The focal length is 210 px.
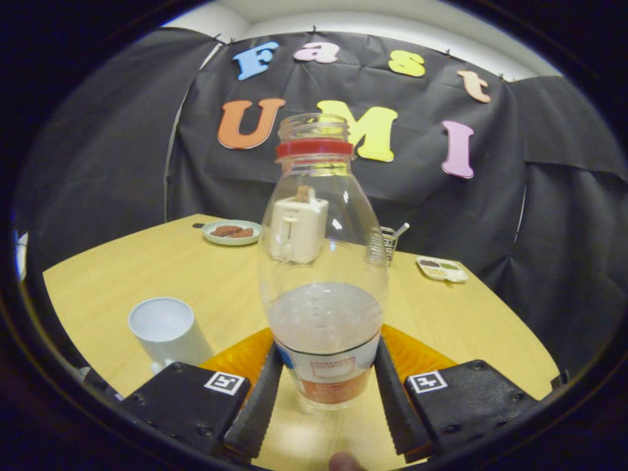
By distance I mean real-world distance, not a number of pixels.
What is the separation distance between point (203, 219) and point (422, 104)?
112.1 centimetres

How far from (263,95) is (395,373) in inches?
46.92

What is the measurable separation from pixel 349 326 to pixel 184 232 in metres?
0.723

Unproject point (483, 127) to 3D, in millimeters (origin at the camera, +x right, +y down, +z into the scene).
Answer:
(776, -601, 632)

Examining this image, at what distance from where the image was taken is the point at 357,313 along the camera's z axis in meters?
0.087

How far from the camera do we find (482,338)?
0.830ft

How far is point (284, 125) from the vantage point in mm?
90

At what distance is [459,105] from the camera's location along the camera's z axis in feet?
2.129

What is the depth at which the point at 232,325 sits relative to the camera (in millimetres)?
268

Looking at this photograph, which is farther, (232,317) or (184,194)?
(184,194)

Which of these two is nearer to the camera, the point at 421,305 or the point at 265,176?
the point at 421,305

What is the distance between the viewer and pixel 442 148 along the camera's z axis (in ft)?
2.327

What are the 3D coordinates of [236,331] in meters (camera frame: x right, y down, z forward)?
(-0.110, 0.151, 0.256)

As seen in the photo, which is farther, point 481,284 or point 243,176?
point 243,176

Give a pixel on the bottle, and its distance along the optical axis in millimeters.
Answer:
(324, 274), 85 millimeters

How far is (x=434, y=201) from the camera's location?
2.493ft

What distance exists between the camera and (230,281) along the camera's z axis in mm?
390

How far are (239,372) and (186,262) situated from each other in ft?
1.465
